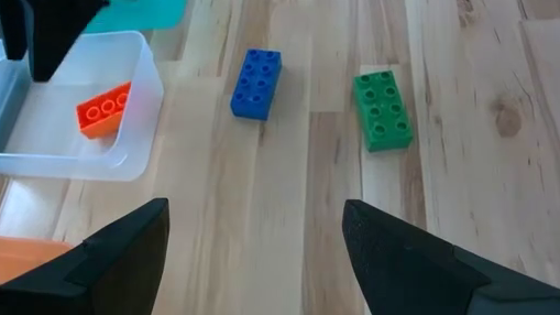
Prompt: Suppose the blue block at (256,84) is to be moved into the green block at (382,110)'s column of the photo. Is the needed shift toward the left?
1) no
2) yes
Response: 1

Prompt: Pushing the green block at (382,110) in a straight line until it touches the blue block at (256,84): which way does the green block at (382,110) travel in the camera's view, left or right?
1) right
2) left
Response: 2

